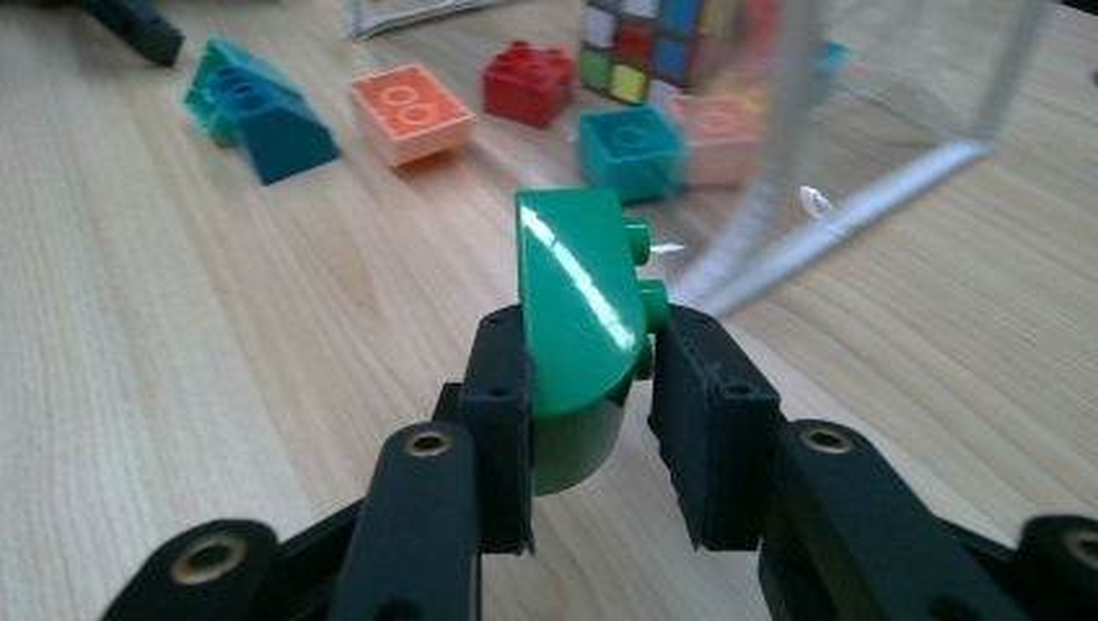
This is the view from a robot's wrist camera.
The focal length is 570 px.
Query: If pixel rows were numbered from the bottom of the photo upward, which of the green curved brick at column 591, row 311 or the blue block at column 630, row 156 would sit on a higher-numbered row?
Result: the blue block
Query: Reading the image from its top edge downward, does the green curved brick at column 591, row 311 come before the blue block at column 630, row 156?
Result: no
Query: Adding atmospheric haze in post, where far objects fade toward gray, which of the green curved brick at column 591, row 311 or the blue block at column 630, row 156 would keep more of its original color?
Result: the green curved brick
